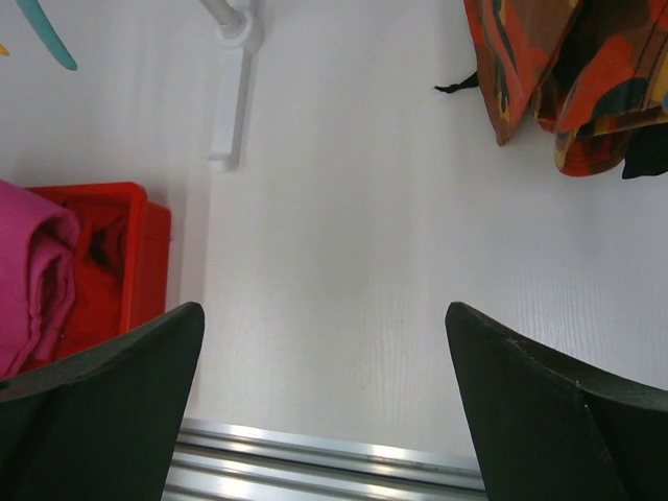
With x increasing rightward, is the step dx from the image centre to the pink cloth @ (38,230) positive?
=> no
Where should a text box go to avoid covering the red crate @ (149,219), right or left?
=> right
